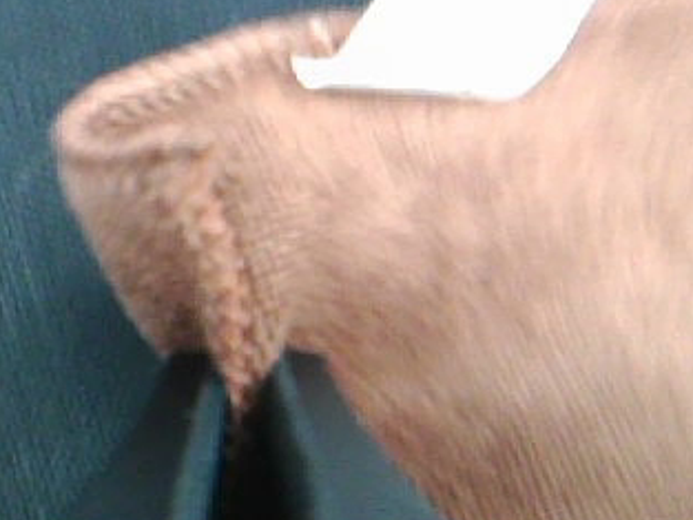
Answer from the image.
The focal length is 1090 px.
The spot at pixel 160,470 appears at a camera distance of 9 cm.
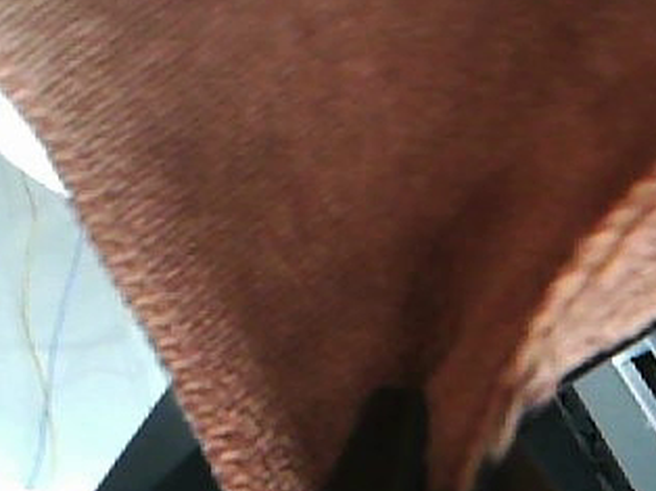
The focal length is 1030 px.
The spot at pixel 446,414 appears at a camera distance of 11 cm.
